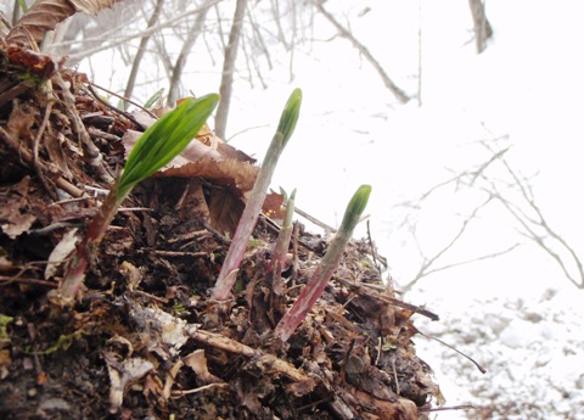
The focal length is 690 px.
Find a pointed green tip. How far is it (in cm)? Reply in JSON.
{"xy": [290, 115], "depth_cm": 33.9}
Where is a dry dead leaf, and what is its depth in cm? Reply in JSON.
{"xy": [61, 252], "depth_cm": 28.7}
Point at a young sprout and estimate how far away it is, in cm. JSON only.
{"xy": [256, 199], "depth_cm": 34.6}
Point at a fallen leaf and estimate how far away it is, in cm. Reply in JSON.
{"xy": [200, 368], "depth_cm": 30.2}
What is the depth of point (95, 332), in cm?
28.0
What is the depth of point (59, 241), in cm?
29.4
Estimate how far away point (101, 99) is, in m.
0.413
